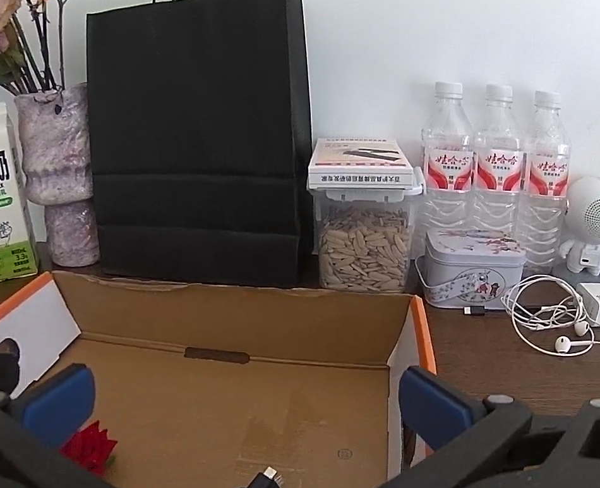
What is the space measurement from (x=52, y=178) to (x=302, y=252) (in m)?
0.320

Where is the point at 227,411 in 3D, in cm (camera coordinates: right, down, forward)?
(-5.1, 12.3, 32.7)

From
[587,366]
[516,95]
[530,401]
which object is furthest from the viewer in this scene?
[516,95]

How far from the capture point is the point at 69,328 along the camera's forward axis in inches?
15.69

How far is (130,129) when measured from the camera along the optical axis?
49.9 centimetres

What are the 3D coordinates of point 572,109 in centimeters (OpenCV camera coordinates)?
(34.5, -16.7, 50.1)

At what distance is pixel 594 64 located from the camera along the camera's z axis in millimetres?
476

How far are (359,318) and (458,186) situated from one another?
23.6 centimetres

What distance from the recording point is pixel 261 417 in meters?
0.322

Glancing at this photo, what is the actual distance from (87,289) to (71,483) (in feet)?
1.216

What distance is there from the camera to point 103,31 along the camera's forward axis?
0.468 meters

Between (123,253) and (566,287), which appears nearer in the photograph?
(566,287)

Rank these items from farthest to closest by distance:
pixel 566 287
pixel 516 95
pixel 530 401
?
1. pixel 516 95
2. pixel 566 287
3. pixel 530 401

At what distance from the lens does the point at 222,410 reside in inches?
12.95

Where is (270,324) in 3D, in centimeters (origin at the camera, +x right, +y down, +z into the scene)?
(-2.3, 6.5, 37.4)

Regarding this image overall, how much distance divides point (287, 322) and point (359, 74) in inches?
12.79

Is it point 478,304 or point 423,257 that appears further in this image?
point 423,257

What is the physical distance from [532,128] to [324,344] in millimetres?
359

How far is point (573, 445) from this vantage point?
6.6cm

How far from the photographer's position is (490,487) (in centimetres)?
5.8

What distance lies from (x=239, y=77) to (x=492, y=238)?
0.317m

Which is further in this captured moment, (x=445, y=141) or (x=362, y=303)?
(x=445, y=141)

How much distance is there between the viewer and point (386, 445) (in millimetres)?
293
